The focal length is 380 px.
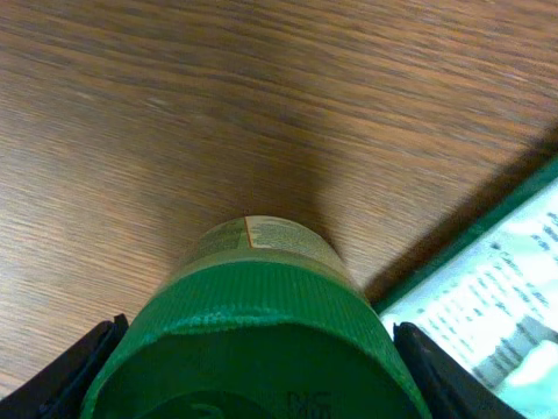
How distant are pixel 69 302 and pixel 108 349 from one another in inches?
4.16

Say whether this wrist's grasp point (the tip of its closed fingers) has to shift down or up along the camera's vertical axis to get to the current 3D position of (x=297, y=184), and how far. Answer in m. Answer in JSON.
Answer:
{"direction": "up", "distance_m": 0.044}

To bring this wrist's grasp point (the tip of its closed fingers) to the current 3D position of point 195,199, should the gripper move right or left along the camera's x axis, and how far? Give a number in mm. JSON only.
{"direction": "left", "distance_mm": 25}

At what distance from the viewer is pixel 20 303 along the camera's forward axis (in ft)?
0.512

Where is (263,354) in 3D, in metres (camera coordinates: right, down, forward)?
(-0.002, 0.022, 0.058)

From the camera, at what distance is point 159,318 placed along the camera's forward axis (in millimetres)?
63

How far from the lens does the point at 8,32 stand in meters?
0.137

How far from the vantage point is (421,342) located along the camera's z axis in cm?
7.2

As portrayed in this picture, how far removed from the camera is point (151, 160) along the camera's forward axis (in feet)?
0.470

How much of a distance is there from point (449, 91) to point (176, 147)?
10.0 centimetres

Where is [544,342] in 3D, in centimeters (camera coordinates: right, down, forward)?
(9.4, 4.7, 14.1)

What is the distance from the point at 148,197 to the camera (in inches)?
5.75

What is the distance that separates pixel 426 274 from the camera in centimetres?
14.3

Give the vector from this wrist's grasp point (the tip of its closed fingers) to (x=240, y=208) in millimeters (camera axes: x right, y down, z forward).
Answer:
(-8, -35, 51)

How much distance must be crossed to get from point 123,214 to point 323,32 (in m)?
0.102

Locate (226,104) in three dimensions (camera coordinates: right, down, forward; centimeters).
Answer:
(-2.0, -3.9, 13.9)

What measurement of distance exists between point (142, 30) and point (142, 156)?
1.82 inches

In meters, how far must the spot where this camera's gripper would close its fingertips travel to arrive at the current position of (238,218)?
0.059

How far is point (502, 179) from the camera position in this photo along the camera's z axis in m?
0.140

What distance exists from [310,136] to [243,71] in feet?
0.112

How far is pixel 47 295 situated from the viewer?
155mm

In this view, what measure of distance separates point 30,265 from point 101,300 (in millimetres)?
34
